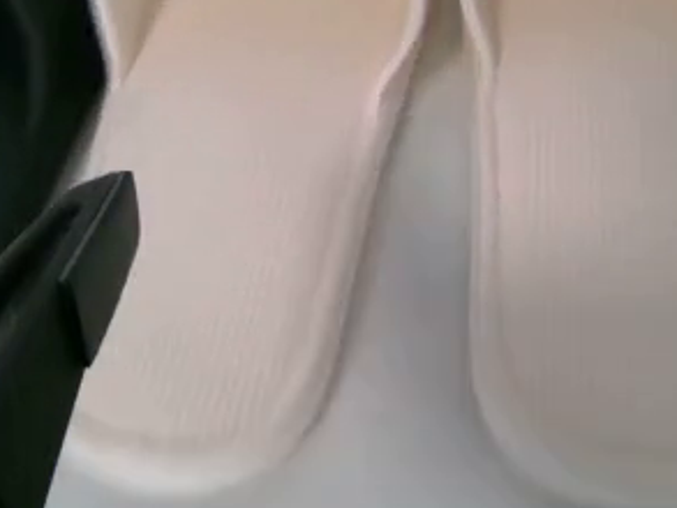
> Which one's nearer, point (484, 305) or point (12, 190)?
That's point (484, 305).
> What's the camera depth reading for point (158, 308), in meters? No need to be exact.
0.23 metres from the camera.
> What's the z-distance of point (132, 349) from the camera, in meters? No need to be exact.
Its depth is about 0.22 metres.
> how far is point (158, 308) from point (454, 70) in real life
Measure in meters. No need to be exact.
Somewhere around 0.12 metres.
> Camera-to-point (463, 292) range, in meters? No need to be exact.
The camera is 0.22 metres from point (463, 292).
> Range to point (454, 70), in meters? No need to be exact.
It's about 0.25 metres away.
